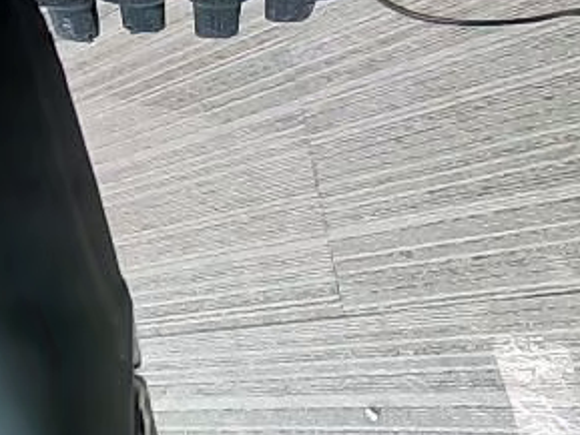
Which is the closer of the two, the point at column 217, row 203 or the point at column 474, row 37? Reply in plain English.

The point at column 474, row 37.

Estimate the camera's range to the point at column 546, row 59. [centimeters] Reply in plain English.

62.5 cm, roughly.

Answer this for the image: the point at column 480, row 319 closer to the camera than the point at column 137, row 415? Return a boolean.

False

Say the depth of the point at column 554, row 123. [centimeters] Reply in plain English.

62.3 cm, roughly.

